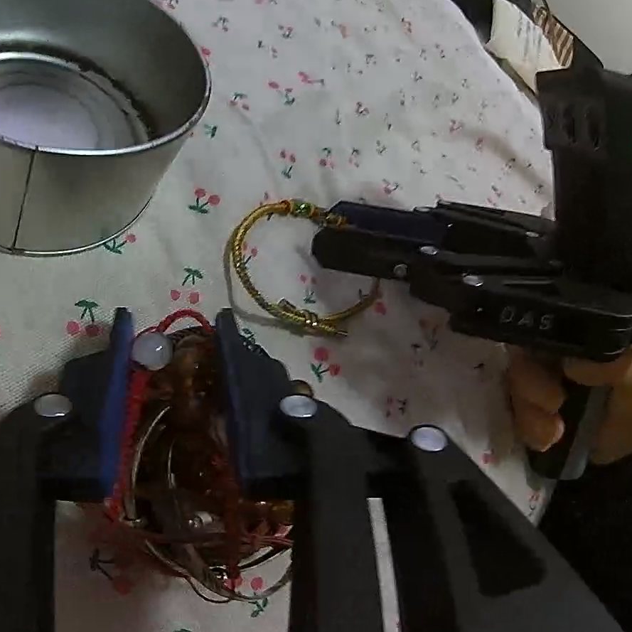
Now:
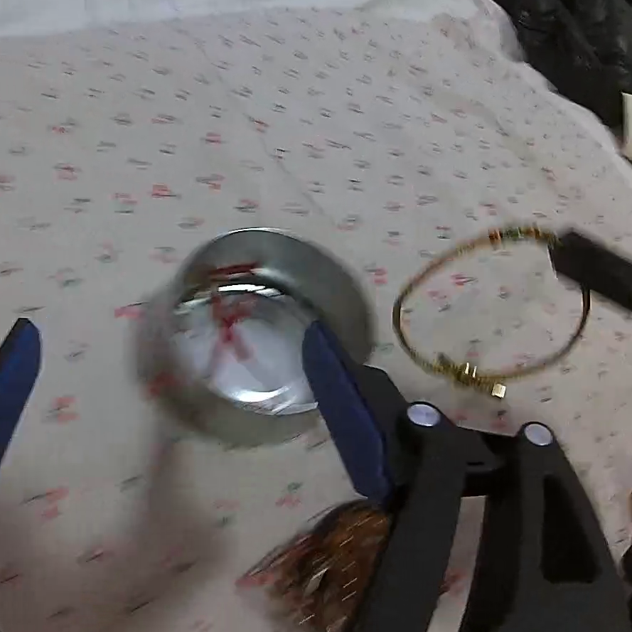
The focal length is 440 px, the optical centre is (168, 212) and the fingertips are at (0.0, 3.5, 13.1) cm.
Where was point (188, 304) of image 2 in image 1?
out of view
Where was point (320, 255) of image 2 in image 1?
out of view
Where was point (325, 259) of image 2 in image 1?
out of view
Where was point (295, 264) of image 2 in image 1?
[96, 19]
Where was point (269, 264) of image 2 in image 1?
[65, 27]
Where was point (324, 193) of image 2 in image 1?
out of view
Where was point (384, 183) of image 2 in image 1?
out of view
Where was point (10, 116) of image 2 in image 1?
out of view
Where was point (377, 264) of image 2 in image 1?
[200, 41]
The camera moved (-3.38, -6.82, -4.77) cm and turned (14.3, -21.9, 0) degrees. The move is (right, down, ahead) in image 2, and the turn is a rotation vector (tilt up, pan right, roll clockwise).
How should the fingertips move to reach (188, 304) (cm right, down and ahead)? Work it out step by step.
Same point in image 1: out of view, so can't triangulate
Estimated depth ≈ 22.3 cm
Right of the camera = (x − centre x) × depth ÷ focal length = (188 − 168) × 22.3 ÷ 440 = 1.0 cm
Down from the camera = (y − centre y) × depth ÷ focal length = (304 − 212) × 22.3 ÷ 440 = 4.7 cm
Offset = (right, down, depth) − fingertips = (1.0, 4.7, 22.3) − (0.0, 3.5, 13.1) = (1.0, 1.2, 9.2) cm
Between the fingers? no
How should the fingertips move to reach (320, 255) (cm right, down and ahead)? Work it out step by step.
Same point in image 1: out of view, so can't triangulate
Estimated depth ≈ 21.6 cm
Right of the camera ≈ 7.9 cm
Down from the camera ≈ 2.2 cm
Offset = (right, down, depth) − fingertips = (7.9, 2.2, 21.6) − (0.0, 3.5, 13.1) = (7.9, -1.3, 8.5) cm
Between the fingers? no
